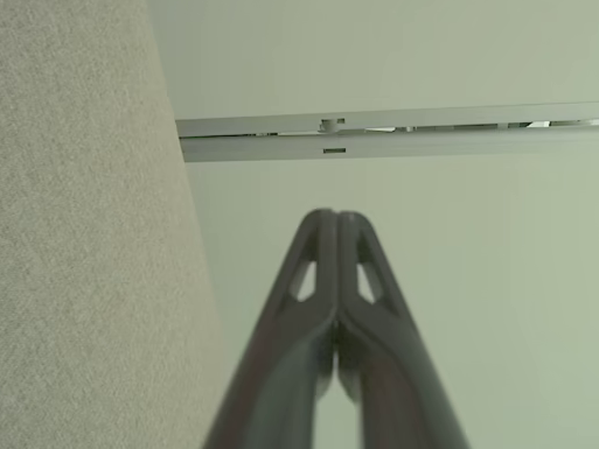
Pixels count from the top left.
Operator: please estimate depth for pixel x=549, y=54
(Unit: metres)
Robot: 0.764
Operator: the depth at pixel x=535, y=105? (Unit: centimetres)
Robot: 80.5
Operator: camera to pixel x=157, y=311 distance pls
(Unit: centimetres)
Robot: 40.8
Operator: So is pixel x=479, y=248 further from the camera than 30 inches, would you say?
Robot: yes
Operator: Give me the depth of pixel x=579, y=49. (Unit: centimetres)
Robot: 75.7
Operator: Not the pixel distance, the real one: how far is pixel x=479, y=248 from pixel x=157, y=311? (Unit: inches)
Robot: 26.5
